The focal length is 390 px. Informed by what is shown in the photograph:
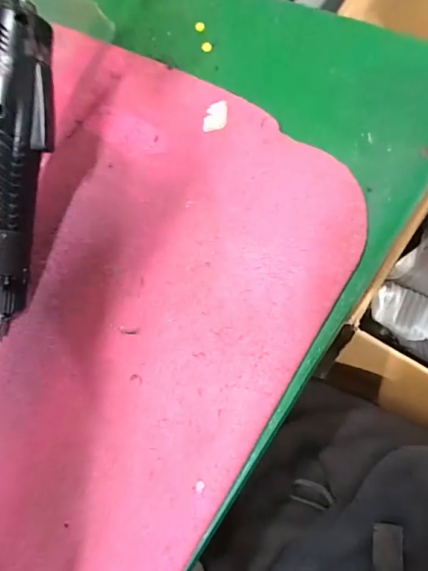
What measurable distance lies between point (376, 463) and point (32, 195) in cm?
39.6

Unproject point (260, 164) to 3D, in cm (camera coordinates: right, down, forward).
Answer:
(3.1, -8.2, 26.6)

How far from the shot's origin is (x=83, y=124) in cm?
31.1

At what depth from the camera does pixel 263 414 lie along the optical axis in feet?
0.775

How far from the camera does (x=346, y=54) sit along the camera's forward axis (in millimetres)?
274

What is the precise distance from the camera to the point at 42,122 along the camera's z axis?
0.253 metres

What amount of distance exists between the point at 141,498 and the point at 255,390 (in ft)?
0.334

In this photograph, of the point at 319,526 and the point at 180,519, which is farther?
the point at 319,526

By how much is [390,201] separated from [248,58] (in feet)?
0.498

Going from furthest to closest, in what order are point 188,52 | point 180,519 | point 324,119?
point 188,52, point 324,119, point 180,519

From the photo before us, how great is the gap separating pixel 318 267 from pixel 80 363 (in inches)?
6.97

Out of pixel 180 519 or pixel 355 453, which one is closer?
pixel 180 519

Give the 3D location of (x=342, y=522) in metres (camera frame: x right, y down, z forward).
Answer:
(0.125, 0.230, 0.369)

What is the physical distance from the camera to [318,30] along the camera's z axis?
28.5 centimetres

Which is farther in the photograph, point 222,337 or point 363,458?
point 363,458

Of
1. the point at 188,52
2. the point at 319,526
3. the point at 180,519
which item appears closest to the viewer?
the point at 180,519

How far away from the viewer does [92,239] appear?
28.9cm

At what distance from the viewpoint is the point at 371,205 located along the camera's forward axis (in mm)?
252

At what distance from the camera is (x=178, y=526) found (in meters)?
0.235

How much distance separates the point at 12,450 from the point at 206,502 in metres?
0.149

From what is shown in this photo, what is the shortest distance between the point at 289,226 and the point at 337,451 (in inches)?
11.05

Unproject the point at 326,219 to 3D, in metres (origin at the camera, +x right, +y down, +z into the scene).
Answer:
(0.071, -0.042, 0.248)

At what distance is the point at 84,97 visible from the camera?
313 mm
